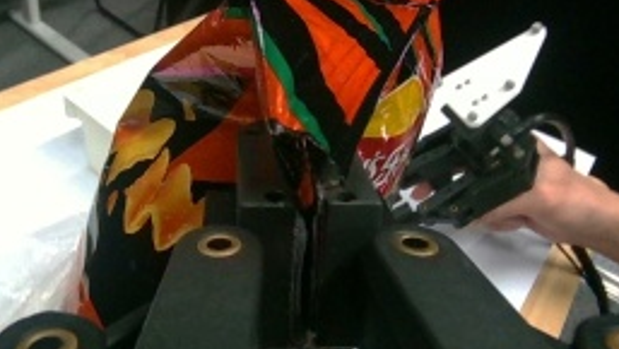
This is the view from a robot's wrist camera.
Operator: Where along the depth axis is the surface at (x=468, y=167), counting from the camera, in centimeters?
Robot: The camera is separated from the surface at (x=468, y=167) by 42.4cm.
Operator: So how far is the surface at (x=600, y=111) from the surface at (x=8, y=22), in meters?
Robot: Going straight from the surface at (x=600, y=111) to the surface at (x=8, y=22) covers 1.923m.
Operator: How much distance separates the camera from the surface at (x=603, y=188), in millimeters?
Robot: The surface at (x=603, y=188) sits 450mm from the camera.
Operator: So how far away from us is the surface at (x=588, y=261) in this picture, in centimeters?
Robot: The z-distance from the camera to the surface at (x=588, y=261) is 49.6cm.
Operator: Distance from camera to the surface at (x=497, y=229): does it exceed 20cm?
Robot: yes
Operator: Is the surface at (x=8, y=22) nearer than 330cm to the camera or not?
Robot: yes
